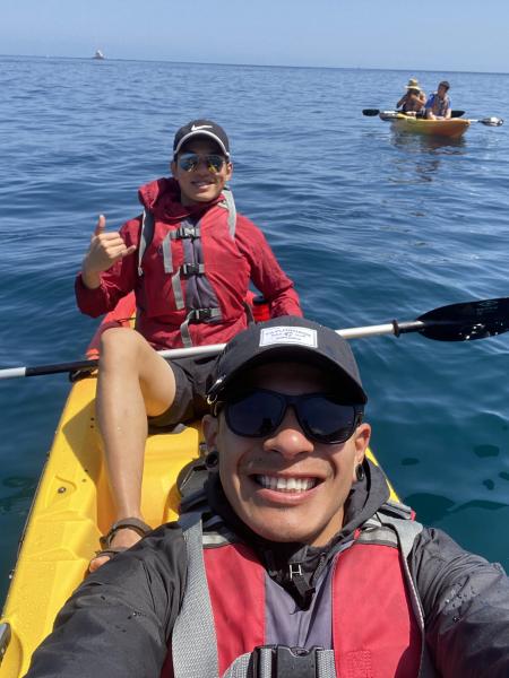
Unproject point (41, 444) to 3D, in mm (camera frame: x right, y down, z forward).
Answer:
(-1374, 682, 3955)

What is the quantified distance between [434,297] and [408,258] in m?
1.32

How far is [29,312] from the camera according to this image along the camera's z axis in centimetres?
592

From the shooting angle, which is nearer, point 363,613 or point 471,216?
point 363,613

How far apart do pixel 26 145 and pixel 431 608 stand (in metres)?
14.8

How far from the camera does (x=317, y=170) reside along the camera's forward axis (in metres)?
12.8

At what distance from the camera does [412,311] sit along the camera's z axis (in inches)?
233

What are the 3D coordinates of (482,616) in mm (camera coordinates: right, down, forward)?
(539, 657, 1452)

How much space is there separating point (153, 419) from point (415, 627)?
1.83m

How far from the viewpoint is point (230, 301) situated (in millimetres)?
3658

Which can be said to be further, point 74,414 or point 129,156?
point 129,156

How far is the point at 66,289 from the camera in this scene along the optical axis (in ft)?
20.9

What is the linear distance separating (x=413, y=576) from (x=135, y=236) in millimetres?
2564

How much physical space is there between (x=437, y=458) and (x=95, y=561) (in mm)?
2346

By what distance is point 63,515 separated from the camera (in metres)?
2.56

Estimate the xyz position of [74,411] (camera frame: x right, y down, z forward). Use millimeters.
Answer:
(-985, 398, 3352)

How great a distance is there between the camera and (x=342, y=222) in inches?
351

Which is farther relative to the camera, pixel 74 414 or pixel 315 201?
pixel 315 201

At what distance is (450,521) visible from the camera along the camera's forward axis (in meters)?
3.29

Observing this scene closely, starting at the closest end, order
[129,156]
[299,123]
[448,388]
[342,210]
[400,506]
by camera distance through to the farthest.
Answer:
[400,506]
[448,388]
[342,210]
[129,156]
[299,123]

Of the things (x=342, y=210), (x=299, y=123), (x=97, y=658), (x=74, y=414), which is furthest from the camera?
(x=299, y=123)

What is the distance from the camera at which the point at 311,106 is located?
2659 cm

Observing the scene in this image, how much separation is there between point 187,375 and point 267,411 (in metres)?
1.68
